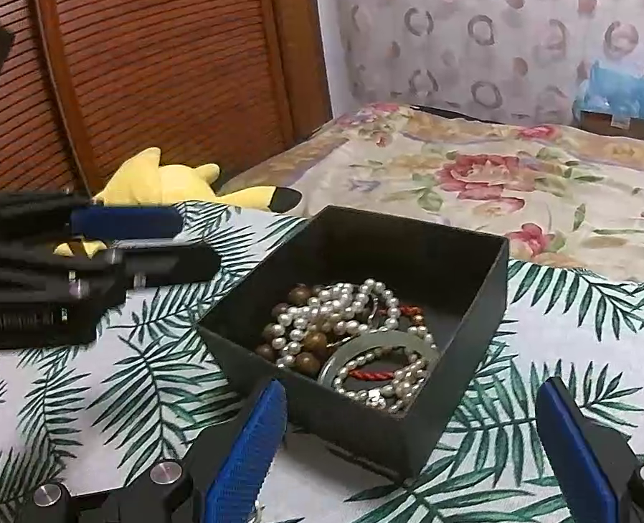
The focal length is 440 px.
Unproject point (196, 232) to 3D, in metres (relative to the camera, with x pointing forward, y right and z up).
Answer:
(0.445, -0.131, 0.030)

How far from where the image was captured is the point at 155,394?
0.27 m

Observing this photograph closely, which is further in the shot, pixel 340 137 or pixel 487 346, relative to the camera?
pixel 340 137

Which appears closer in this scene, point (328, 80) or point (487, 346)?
point (487, 346)

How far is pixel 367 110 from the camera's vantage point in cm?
146.3

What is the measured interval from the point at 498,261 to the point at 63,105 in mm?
971

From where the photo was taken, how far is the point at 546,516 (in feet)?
0.50

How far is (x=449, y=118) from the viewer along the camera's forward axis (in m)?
1.37

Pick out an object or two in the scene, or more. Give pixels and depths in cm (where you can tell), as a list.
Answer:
- floral bedspread (521, 178): 99.8 cm
- green bangle (371, 346)
- black open box (457, 285): 25.7 cm
- palm-leaf cloth (557, 508)

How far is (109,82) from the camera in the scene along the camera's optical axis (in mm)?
899

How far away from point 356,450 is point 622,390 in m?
0.15

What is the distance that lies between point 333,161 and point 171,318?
3.022ft

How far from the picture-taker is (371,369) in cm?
24.8

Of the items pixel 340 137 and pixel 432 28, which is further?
pixel 432 28

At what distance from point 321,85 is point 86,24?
1.71 metres

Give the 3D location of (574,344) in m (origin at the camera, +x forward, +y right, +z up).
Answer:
(0.225, 0.146, -0.049)

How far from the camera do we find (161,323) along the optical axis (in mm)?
334

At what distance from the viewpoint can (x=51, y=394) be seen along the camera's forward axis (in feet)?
0.96
